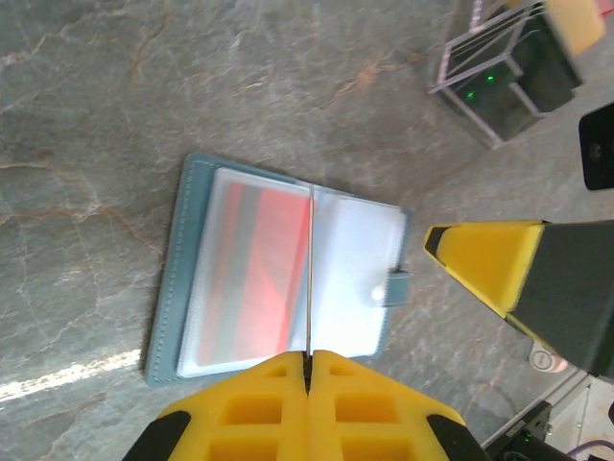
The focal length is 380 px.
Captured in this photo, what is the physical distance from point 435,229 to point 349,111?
0.082 m

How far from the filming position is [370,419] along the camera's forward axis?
71 millimetres

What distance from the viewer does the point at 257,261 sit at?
183 millimetres

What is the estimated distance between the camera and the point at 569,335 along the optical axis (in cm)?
13.7

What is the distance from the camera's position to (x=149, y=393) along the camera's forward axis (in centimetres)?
17.1

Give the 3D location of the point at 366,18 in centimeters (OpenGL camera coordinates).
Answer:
(3.6, 11.7, -20.6)

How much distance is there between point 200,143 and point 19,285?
0.283 ft

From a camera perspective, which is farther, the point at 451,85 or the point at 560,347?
the point at 451,85

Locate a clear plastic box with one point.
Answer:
[508, 67]

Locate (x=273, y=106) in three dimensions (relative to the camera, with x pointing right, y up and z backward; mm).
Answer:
(-14, 60, -182)

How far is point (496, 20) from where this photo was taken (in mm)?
224

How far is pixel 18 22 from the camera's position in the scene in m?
0.120

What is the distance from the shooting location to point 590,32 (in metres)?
0.252

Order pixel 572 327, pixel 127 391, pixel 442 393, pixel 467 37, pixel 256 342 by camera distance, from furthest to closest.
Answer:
pixel 442 393, pixel 467 37, pixel 256 342, pixel 127 391, pixel 572 327

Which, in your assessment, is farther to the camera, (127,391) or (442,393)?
(442,393)

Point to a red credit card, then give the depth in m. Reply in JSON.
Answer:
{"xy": [260, 273], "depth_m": 0.185}

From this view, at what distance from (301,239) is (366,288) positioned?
0.061 metres

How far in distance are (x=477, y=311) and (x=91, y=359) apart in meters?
0.319

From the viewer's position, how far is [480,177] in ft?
1.018
